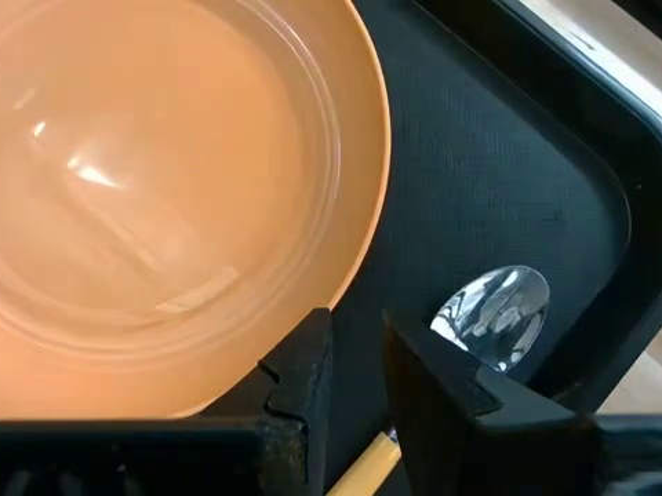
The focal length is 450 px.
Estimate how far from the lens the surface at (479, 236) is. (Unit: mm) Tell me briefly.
I'd estimate 225 mm.

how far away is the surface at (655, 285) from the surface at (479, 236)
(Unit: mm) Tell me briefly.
Close to 81 mm.

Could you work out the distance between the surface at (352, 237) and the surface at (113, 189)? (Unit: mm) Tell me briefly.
About 120 mm apart.

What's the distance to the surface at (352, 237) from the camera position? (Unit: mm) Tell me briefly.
Its depth is about 190 mm.

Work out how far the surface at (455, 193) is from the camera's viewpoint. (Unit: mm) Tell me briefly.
The camera is 227 mm from the surface at (455, 193).

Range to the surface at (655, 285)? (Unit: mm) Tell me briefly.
Its depth is about 208 mm.

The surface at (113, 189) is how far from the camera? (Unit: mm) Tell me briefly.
Depth: 214 mm.

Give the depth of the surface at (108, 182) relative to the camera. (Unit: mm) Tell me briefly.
It's 214 mm away.

